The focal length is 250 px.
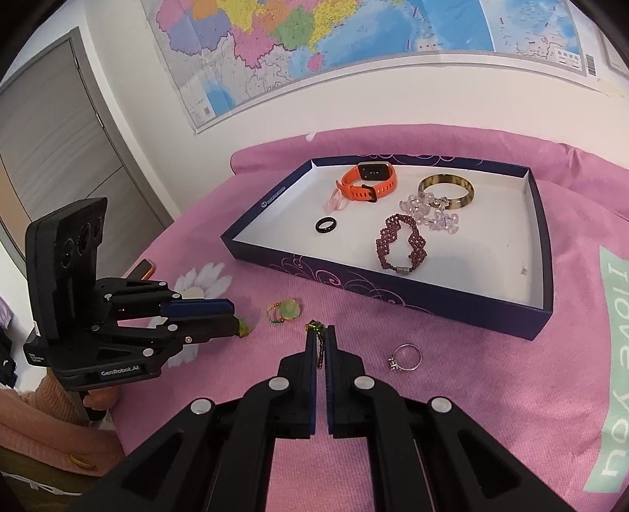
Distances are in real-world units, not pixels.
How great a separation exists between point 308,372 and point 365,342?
7.8 centimetres

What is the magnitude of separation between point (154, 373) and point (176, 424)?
86 millimetres

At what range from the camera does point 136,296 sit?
0.539 feet

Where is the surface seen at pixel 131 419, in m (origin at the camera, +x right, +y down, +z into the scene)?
(-0.178, 0.152, 0.149)

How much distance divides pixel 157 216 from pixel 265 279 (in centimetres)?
136.3

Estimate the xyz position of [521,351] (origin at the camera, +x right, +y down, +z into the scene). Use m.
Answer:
(0.125, 0.054, 0.102)

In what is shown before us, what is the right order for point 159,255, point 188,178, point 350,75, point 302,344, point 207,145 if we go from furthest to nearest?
point 188,178
point 207,145
point 159,255
point 350,75
point 302,344

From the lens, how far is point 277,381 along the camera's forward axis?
0.076 metres

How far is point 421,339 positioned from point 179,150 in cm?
101.7

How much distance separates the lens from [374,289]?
0.537 ft

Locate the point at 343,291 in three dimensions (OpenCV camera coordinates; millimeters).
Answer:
(22, 28, 189)

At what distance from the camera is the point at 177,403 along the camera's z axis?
15.5cm

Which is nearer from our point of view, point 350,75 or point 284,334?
point 284,334

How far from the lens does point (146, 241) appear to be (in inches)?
47.72

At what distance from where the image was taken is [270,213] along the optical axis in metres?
0.309

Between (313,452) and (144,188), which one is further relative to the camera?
(144,188)

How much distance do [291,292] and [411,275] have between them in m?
0.099

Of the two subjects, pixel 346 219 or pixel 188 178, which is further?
pixel 188 178

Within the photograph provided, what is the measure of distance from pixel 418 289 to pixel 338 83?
1.191ft

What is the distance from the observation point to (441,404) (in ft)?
0.199

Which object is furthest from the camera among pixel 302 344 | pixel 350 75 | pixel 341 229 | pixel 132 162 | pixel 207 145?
pixel 132 162

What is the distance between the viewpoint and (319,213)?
11.09 inches

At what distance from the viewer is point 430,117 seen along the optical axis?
292mm
